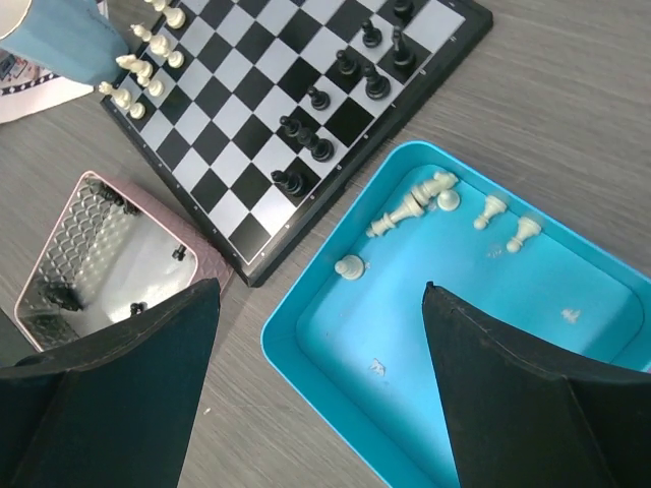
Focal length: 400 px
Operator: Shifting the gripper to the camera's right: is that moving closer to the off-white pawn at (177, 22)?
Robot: no
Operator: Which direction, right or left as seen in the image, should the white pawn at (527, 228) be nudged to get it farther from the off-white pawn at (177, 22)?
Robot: right
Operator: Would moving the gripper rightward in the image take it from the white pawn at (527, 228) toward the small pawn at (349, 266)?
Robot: no
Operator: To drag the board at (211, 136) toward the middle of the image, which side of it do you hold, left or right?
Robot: right
